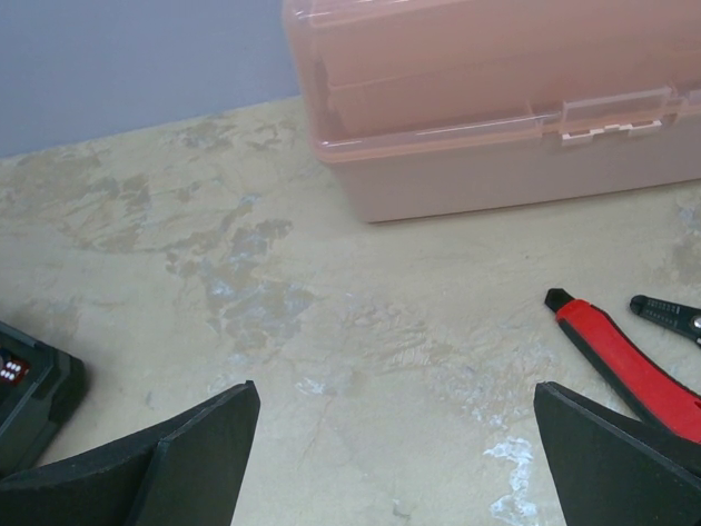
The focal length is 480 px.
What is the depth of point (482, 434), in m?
0.35
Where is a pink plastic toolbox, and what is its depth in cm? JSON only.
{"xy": [491, 102], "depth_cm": 33.6}
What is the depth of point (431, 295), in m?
0.41
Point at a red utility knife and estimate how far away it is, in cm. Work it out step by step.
Position in the image: (668, 406)
Endpoints: (619, 394), (648, 359)
Size in the image = sqrt((648 - 619)^2 + (394 - 359)^2) = 45 px
Physical size ≈ 3.2 cm
Distance from the camera = focal length * physical size / size in the image = 480 * 3.2 / 45 = 34.1 cm
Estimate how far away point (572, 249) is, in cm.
41.2
